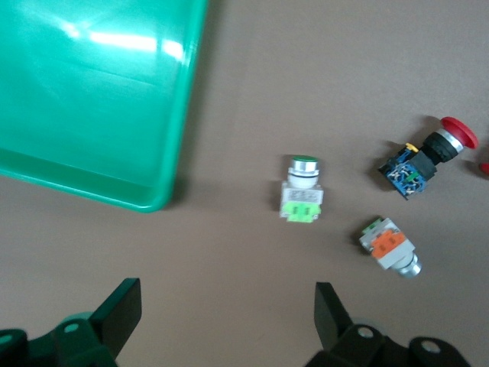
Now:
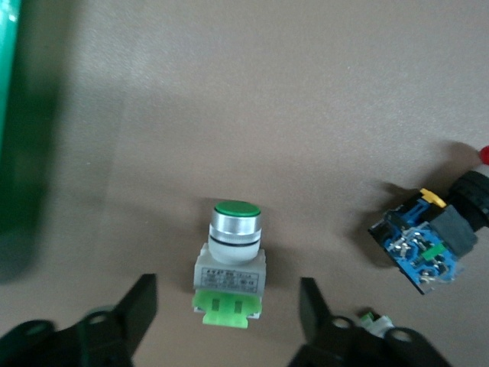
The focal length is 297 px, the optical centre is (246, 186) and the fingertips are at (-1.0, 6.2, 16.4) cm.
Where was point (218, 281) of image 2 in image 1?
[297, 196]
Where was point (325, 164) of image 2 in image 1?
[352, 132]
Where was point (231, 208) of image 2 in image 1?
[302, 158]
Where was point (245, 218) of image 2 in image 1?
[310, 162]
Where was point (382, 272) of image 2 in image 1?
[385, 194]
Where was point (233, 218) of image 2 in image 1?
[304, 162]
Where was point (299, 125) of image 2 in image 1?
[337, 110]
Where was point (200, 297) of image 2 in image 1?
[287, 206]
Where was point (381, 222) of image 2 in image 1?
[385, 164]
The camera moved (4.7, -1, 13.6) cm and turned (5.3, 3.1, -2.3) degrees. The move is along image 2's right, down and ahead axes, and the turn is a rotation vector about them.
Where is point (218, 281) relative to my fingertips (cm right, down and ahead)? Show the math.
Same point in image 1: (297, 196)
Lens distortion: small
With the camera's turn undone = (297, 196) rotated by (-5.3, -3.1, 2.3) degrees = (280, 225)
Parallax in x = 280 − 218 = 62 px
Pixels from centre = 280 − 246 = 34 px
Depth = (focal length × move right − pixels from centre × move ahead) ÷ parallax = (297 × 4.7 − 34 × 13.6) ÷ 62 = (1395.9 − 462.4) ÷ 62 = 933.5 ÷ 62 = 15.1 cm
Right of the camera = (x − centre x) × depth ÷ focal length = (218 − 246) × 15.1 ÷ 297 = -1.4 cm
Down from the camera = (y − centre y) × depth ÷ focal length = (281 − 186) × 15.1 ÷ 297 = 4.8 cm
From the fingertips = (right, down, depth) − fingertips = (-1.4, 4.8, 15.1) − (-1.0, 6.2, 16.4) = (-0.4, -1.4, -1.3) cm
Between the fingers? maybe
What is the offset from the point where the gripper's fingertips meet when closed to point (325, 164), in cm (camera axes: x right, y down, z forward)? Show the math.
Same point in image 1: (352, 132)
Lens distortion: small, but the shift is too small to rely on once the turn is undone
Depth ≈ 16.5 cm
Right of the camera = (x − centre x) × depth ÷ focal length = (325 − 246) × 16.5 ÷ 297 = 4.4 cm
Down from the camera = (y − centre y) × depth ÷ focal length = (164 − 186) × 16.5 ÷ 297 = -1.2 cm
From the fingertips = (right, down, depth) − fingertips = (4.4, -1.2, 16.5) − (-1.0, 6.2, 16.4) = (5.4, -7.4, 0.1) cm
Between the fingers? no
